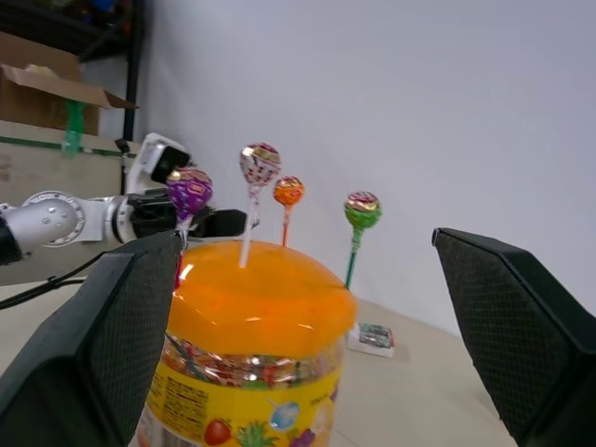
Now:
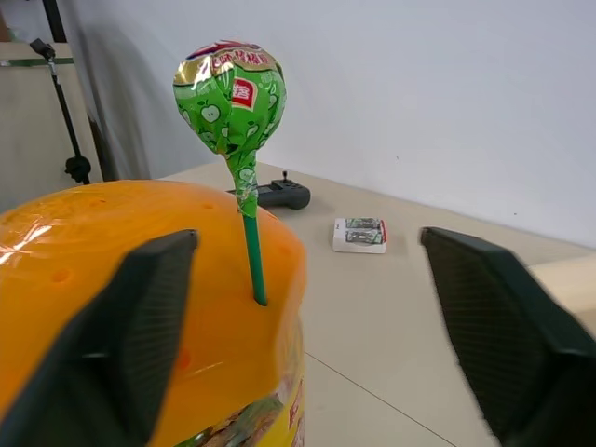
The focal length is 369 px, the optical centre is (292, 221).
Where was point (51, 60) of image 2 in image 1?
[125, 154]
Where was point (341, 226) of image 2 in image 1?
[355, 328]
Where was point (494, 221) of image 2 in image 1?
hidden
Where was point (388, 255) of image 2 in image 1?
[394, 359]
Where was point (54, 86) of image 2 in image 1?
[120, 174]
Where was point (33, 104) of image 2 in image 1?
[97, 185]
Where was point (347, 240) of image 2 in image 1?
[361, 340]
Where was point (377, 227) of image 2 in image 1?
[386, 335]
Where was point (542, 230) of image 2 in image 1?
hidden
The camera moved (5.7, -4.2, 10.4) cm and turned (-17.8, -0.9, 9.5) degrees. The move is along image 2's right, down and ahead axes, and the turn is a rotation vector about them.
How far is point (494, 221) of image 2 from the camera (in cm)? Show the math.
Match in image 1: hidden, so can't triangulate
Estimated depth ≈ 56.0 cm
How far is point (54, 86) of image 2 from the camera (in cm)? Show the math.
Match in image 1: (120, 174)
Lens distortion: small
With the camera's turn undone = (120, 174) rotated by (17.8, 0.9, -9.5) degrees = (98, 82)
Disparity in x = 98 - 54 = 44 px
Pixels from centre = 98 - 292 = -194 px
Depth = (focal length · move right - pixels from centre · move ahead) / disparity = (369 · 5.7 - (-194) · 10.4) / 44 = (2103.3 - (-2017.6)) / 44 = 4120.9 / 44 = 93.7 cm
